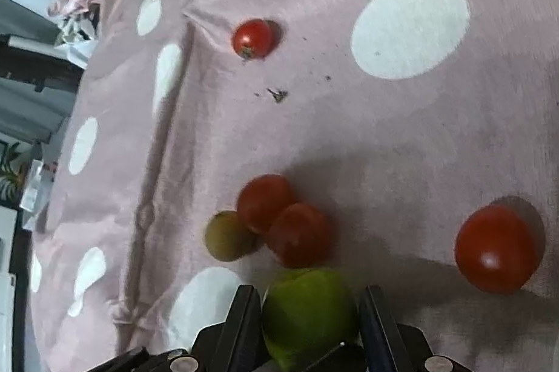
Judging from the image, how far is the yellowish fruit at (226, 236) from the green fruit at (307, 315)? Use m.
approx 0.082 meters
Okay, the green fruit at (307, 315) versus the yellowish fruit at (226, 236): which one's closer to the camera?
The green fruit is closer to the camera.
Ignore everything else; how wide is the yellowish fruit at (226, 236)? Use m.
Probably around 0.025 meters.
